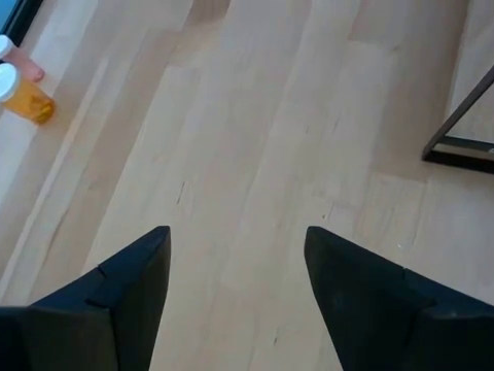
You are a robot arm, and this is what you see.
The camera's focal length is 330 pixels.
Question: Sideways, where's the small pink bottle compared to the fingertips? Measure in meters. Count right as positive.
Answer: -0.246

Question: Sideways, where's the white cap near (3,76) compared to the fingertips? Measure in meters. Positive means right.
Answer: -0.232

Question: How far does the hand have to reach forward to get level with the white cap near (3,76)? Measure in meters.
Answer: 0.282

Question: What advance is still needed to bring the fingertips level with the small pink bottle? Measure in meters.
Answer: 0.315

